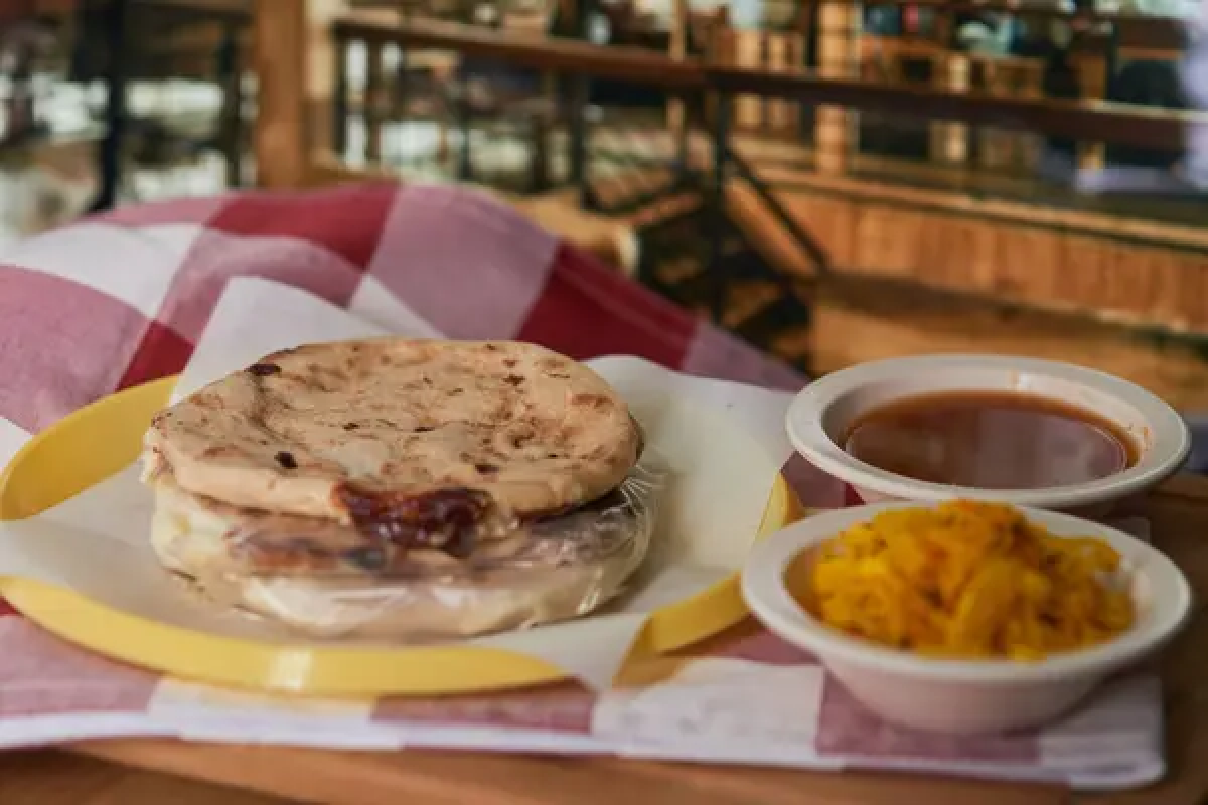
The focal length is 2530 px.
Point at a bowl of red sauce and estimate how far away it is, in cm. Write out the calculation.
Position in the image: (989, 431)
Edges: (788, 419), (1190, 443)
Apparent size = sqrt((1190 - 788)^2 + (443 - 419)^2) = 403 px
Real size ≈ 12.7 cm
Depth = focal length * real size / apparent size = 2530 * 12.7 / 403 = 79.7 cm
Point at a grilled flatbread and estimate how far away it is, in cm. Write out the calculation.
Position in the image: (403, 435)
Edges: (145, 439), (637, 435)
Apparent size = sqrt((637 - 145)^2 + (439 - 435)^2) = 492 px
Real size ≈ 14.0 cm
Depth = focal length * real size / apparent size = 2530 * 14.0 / 492 = 72.0 cm
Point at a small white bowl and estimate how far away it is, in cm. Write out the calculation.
Position in the image: (961, 681)
Edges: (764, 624), (1166, 640)
Apparent size = sqrt((1166 - 764)^2 + (640 - 624)^2) = 402 px
Real size ≈ 10.2 cm
Depth = focal length * real size / apparent size = 2530 * 10.2 / 402 = 64.2 cm
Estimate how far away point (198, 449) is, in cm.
69.3
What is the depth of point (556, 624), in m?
0.680
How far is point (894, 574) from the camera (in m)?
0.655
